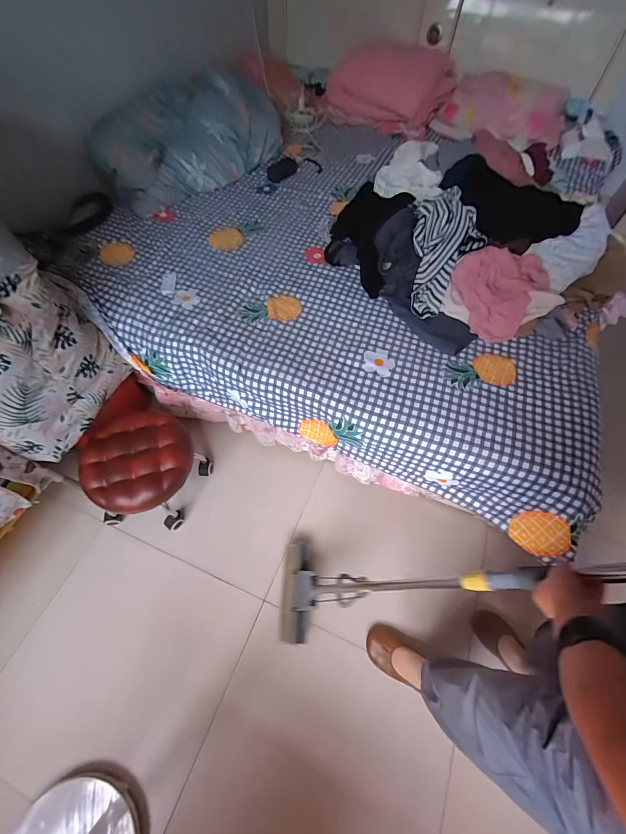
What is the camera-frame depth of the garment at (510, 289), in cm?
97.8
